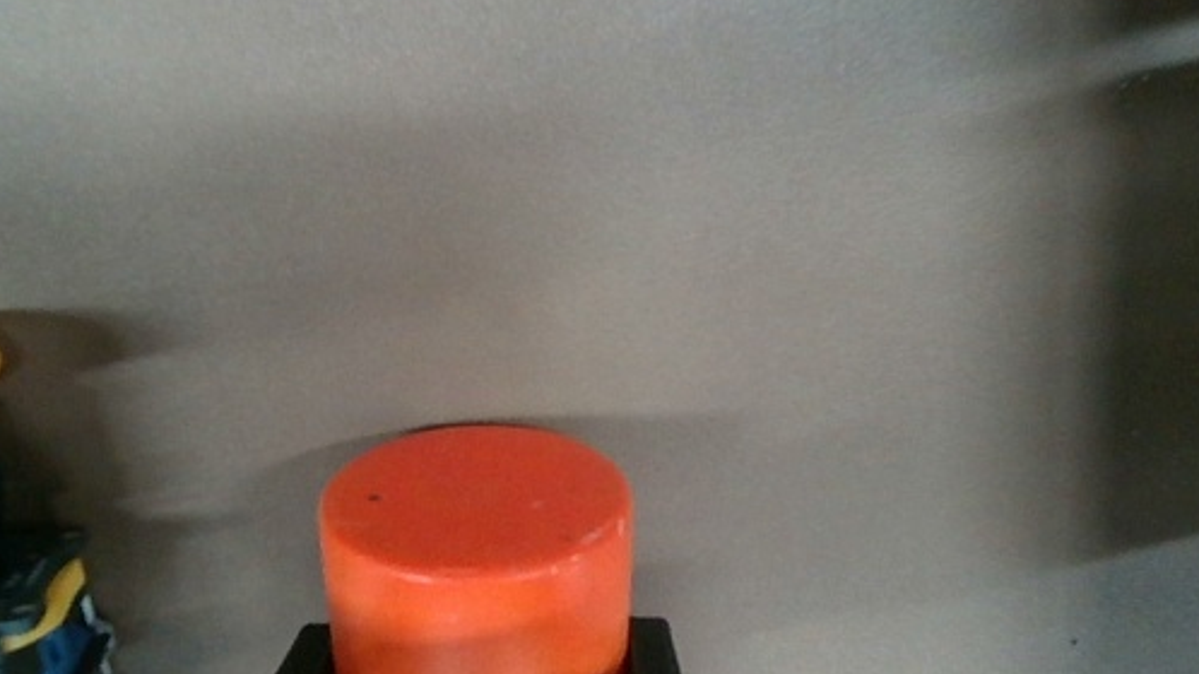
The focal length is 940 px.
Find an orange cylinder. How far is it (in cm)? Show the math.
Location: (475, 537)
Endpoints: (335, 655), (624, 655)
Apparent size = 624 − 335 = 289 px
Real size ≈ 4.1 cm
Depth = focal length × real size / apparent size = 940 × 4.1 / 289 = 13.3 cm
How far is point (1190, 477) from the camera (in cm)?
18.2
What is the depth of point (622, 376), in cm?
16.1
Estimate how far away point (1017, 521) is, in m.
0.180
